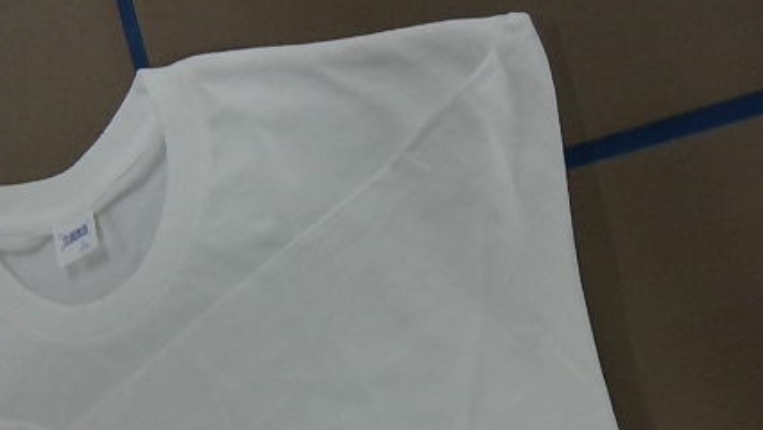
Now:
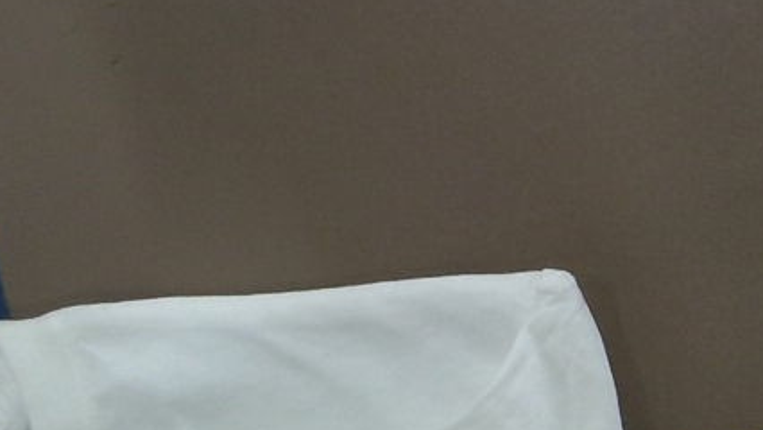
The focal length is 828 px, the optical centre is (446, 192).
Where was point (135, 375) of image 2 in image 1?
[234, 103]
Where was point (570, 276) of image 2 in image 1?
[526, 15]
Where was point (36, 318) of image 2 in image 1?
[169, 66]
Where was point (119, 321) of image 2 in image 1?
[223, 67]
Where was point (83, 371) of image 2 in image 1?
[199, 103]
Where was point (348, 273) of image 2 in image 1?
[377, 24]
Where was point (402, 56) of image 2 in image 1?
out of view
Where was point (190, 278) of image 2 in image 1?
[271, 35]
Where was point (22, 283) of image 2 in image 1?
[158, 46]
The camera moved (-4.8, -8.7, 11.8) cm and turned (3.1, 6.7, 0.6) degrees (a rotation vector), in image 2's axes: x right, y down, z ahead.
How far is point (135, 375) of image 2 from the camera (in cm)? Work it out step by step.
Match in image 1: (234, 103)
Lens distortion: small
With the camera's turn undone = (234, 103) rotated by (-3.1, -6.7, -0.6) degrees = (128, 148)
Disparity in y = 148 - 375 = -227 px
Pixels from centre = 148 - 192 = -44 px
Depth = (focal length × move down - pixels from centre × move ahead) / disparity = (828 × (-8.7) - (-44) × 11.8) / (-227) = (-7203.6 - (-519.2)) / (-227) = -6684.4 / (-227) = 29.4 cm
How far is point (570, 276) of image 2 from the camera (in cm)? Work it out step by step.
Match in image 1: (526, 15)
Lens distortion: small
With the camera's turn undone = (526, 15) rotated by (-3.1, -6.7, -0.6) degrees = (427, 62)
Disparity in y = 62 - 276 = -214 px
Pixels from centre = 62 - 192 = -130 px
Depth = (focal length × move down - pixels from centre × move ahead) / disparity = (828 × (-8.7) - (-130) × 11.8) / (-214) = (-7203.6 - (-1534)) / (-214) = -5669.6 / (-214) = 26.5 cm
